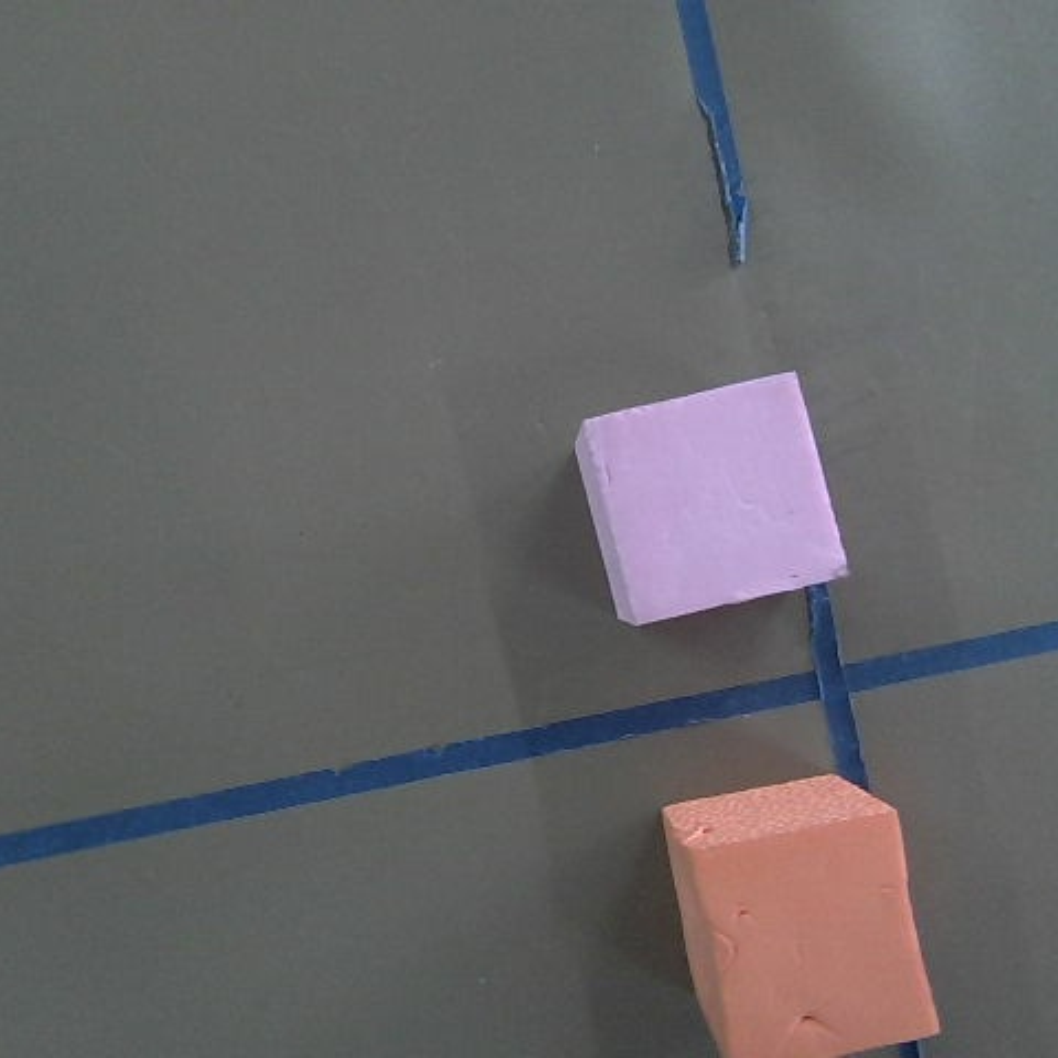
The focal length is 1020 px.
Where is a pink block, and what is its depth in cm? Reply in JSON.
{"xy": [715, 494], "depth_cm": 28.5}
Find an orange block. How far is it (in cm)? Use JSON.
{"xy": [796, 915], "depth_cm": 27.9}
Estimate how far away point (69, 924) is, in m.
0.327
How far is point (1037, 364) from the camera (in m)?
0.354
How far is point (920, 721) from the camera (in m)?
0.344
